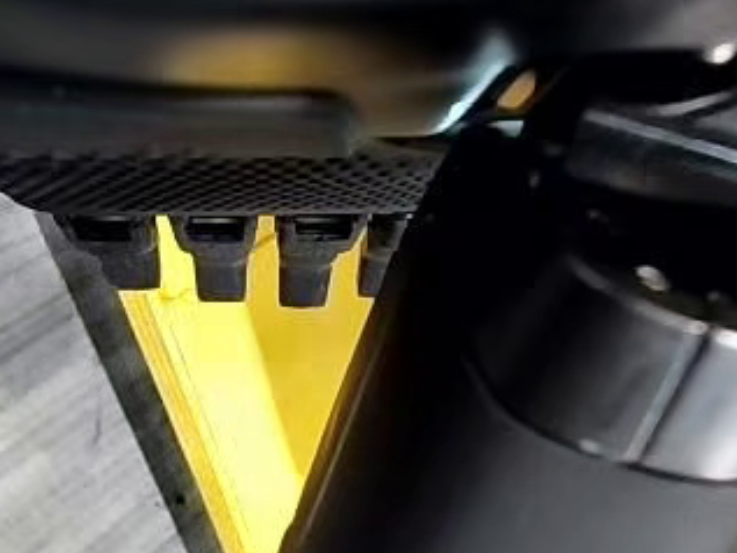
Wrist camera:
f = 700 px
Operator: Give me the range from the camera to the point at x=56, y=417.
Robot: 70.6 centimeters.
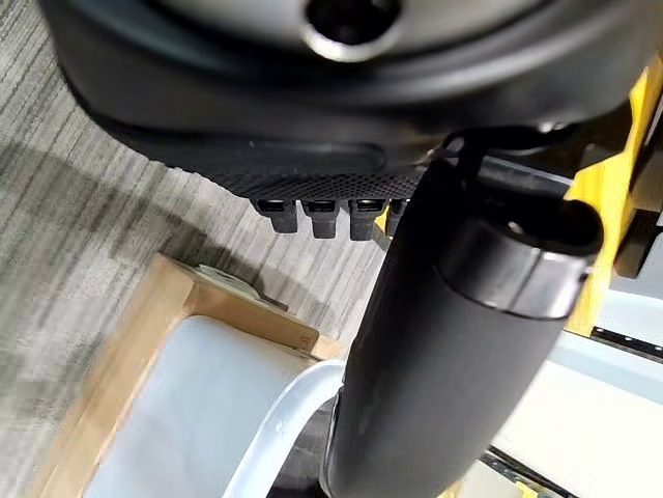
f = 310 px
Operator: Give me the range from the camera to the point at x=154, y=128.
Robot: 5.5 centimeters.
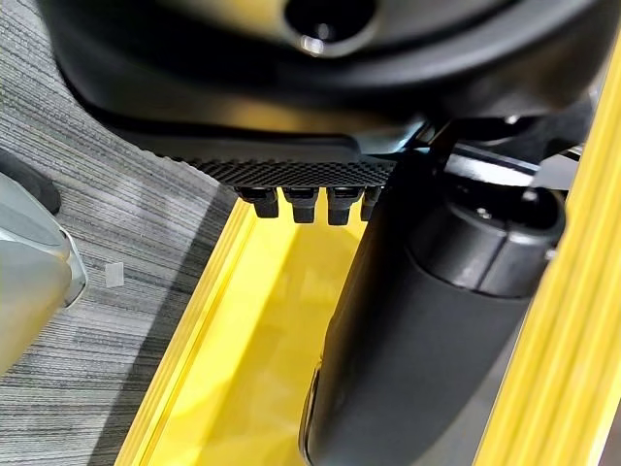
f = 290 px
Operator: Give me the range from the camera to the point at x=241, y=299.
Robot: 43.2 centimeters.
